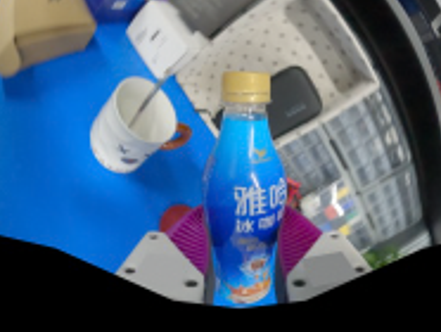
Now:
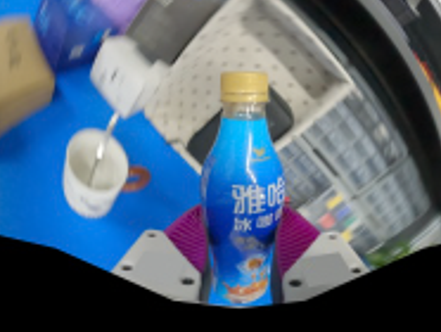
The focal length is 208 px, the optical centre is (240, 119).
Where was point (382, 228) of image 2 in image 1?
[377, 230]
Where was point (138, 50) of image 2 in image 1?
[181, 17]
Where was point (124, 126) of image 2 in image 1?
hidden
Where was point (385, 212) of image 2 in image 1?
[382, 213]
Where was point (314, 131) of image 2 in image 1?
[333, 123]
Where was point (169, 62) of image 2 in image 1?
[208, 35]
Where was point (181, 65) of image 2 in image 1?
[225, 37]
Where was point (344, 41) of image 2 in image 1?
[369, 47]
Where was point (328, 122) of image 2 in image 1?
[347, 116]
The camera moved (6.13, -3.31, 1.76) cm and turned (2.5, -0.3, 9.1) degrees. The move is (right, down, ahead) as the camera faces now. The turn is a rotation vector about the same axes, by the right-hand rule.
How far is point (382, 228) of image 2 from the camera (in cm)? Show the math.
Same point in image 1: (377, 230)
Lens distortion: too large to triangulate
Depth ≈ 47.1 cm
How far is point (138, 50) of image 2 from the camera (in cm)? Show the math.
Same point in image 1: (181, 17)
Lens distortion: too large to triangulate
Depth ≈ 40.2 cm
